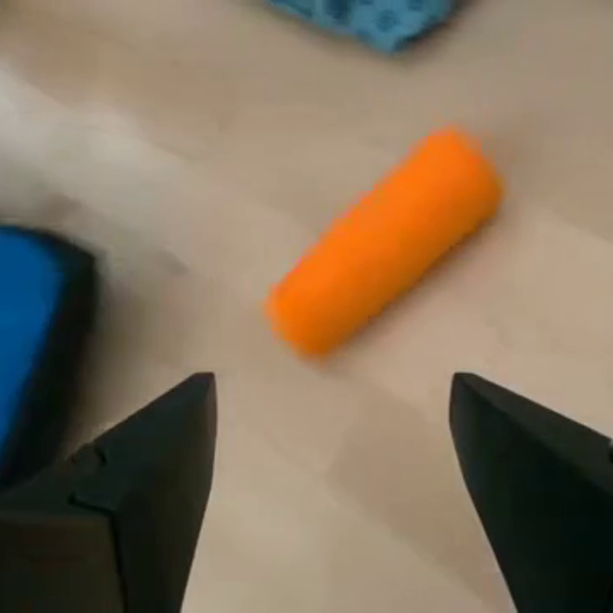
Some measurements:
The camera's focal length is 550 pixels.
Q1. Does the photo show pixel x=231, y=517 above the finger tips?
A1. No.

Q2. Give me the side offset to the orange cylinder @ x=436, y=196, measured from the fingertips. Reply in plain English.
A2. Around 4.5 cm right.

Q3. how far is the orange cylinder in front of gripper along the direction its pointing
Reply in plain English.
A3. 11.3 cm or so.

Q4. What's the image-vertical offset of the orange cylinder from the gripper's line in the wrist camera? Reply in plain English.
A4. Moving 2.0 cm up aligns it.

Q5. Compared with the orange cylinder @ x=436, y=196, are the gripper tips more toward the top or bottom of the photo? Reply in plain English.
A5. The gripper tips are closer to the bottom edge than the orange cylinder @ x=436, y=196.

